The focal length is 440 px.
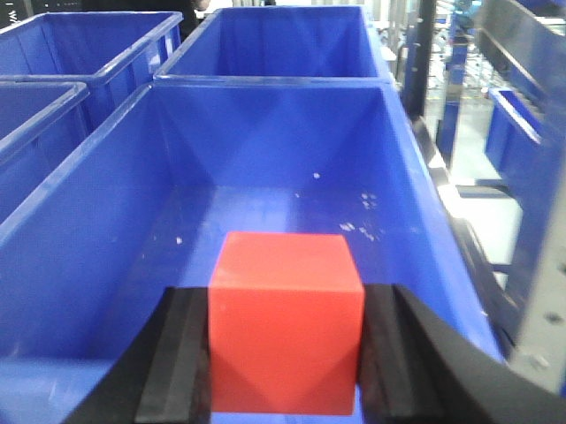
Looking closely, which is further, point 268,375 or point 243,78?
point 243,78

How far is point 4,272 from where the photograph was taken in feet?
1.076

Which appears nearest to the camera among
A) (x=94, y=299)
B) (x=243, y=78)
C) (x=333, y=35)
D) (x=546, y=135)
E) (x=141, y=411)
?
(x=141, y=411)

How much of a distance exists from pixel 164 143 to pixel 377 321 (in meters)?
0.583

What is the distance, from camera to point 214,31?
90.2 centimetres

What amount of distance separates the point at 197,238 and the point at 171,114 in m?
0.183

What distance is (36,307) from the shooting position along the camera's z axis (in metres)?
0.364

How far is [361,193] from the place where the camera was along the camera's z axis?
667 mm

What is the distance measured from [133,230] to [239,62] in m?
0.598

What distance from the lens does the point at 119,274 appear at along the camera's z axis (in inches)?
20.07

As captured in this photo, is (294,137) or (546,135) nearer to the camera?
(546,135)

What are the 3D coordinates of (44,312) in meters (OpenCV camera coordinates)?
(-0.205, 0.099, 0.375)

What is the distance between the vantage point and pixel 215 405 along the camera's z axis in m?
0.105

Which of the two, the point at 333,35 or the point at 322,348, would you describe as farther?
the point at 333,35

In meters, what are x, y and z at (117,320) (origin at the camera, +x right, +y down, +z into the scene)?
(-0.182, 0.134, 0.475)

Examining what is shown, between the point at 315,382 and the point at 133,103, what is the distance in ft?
1.688

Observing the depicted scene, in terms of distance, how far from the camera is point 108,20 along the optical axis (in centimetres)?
101.2

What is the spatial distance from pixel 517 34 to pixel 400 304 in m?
0.677

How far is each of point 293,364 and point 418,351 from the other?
0.030 m

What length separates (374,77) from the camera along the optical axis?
0.654 m

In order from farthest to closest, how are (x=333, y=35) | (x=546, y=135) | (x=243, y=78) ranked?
(x=333, y=35), (x=243, y=78), (x=546, y=135)

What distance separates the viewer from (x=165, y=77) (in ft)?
2.066

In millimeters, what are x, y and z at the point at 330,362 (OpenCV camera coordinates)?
(11, 39, 104)
